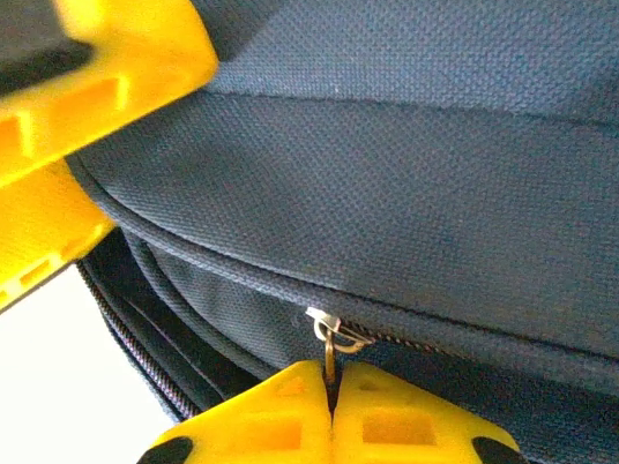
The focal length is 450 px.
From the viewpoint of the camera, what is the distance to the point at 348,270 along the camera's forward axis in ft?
0.261

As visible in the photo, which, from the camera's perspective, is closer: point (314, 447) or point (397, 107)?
point (314, 447)

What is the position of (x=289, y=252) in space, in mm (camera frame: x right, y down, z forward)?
(-4, 4, 84)

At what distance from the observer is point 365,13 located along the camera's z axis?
8.0 cm

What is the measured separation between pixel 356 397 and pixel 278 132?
0.173 ft

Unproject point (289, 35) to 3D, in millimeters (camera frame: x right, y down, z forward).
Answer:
(-4, -39, 87)

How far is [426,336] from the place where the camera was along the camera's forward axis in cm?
7.2

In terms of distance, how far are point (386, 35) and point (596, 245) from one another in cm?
5.1

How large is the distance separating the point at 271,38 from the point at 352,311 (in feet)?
0.182

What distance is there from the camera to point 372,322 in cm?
7.5

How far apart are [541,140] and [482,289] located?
1.13 inches

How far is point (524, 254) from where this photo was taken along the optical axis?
0.240 ft

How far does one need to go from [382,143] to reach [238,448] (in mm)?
57

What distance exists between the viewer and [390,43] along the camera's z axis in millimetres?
80

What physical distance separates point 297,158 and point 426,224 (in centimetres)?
2.9

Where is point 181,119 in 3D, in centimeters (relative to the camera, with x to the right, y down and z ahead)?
(-2.8, -2.5, 9.9)

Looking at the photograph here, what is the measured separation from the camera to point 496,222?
0.076m

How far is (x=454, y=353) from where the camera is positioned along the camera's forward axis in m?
0.072

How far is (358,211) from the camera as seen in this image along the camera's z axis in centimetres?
8.2

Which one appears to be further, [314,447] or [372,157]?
[372,157]
